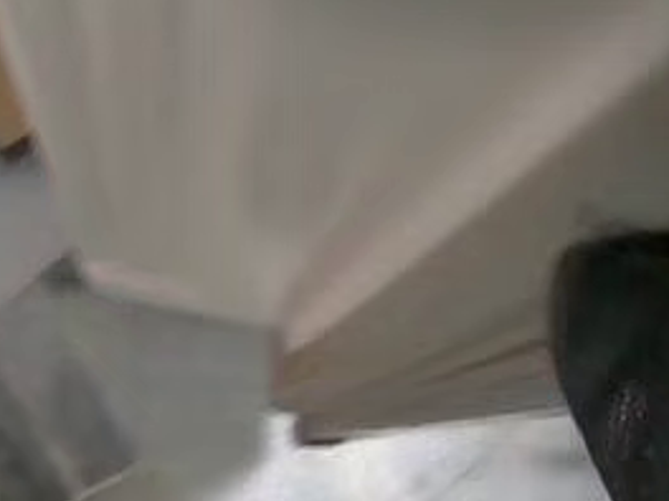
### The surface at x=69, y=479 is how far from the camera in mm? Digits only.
633

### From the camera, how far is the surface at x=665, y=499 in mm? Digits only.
86

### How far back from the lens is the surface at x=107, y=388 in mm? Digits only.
647

